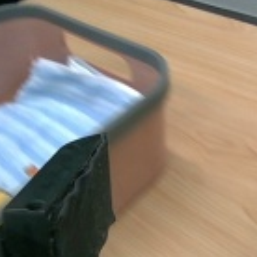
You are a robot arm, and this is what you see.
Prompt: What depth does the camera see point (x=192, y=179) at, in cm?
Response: The camera is 30.7 centimeters from point (x=192, y=179).

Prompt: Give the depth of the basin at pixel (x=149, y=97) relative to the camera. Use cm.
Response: Around 24.9 centimeters.

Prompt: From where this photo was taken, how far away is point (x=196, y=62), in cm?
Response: Close to 42.5 centimeters.

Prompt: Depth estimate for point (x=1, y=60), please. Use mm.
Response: About 386 millimeters.

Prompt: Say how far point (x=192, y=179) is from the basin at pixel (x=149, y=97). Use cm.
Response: Estimated: 9.0 centimeters.

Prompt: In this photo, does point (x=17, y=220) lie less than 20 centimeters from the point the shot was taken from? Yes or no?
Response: Yes

